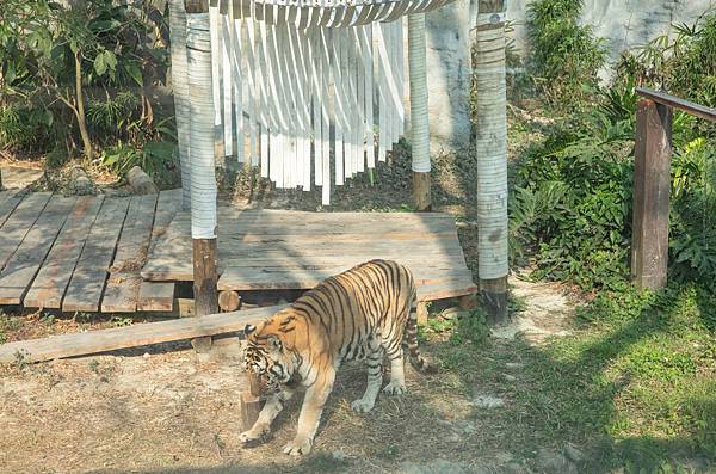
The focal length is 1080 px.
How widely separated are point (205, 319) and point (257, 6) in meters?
1.95

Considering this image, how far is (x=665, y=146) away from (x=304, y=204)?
3.69 m

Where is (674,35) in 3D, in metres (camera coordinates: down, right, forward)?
(-2.28, 3.59, 12.23)

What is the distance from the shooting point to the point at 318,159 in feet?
25.1

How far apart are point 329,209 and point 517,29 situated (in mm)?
3918

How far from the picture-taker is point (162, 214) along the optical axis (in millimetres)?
8609

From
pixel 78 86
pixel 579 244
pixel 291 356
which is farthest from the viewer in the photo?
pixel 78 86

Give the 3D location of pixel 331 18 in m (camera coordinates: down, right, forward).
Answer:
(-1.34, -0.17, 6.65)

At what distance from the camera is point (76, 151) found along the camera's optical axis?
1105 cm

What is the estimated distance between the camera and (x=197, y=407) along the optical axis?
5.95 meters

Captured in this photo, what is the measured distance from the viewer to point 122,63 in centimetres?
1060

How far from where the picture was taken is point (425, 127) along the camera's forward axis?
8.41 meters

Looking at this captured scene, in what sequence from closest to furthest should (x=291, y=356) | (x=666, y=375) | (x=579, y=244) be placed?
(x=291, y=356) < (x=666, y=375) < (x=579, y=244)

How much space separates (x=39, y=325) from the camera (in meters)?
7.05

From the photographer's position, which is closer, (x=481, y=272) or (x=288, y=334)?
(x=288, y=334)

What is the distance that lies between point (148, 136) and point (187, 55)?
470cm

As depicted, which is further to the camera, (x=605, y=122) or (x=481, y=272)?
(x=605, y=122)

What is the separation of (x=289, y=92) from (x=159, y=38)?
411 centimetres

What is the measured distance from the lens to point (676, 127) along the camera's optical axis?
8.97 meters

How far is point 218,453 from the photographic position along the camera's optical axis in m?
5.41

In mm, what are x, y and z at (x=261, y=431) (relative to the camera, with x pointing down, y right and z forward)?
(991, -490, 5504)

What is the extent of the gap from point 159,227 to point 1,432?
2876mm
